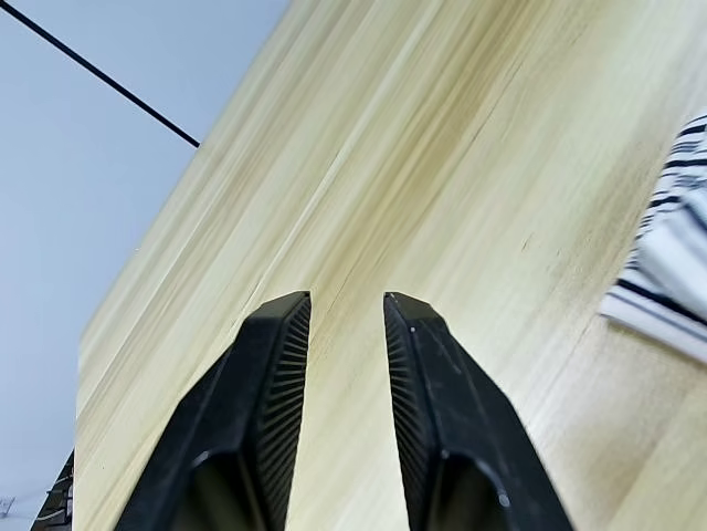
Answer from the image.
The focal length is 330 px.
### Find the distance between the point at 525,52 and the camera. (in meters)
Approximately 0.233 m.

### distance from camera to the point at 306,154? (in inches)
Approximately 15.3 in.

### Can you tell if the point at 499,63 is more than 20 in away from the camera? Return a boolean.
False

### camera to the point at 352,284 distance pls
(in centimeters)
Approximately 24.8 cm.

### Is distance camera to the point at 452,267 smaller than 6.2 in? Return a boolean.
False

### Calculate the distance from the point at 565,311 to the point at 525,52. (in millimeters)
Approximately 194 mm.

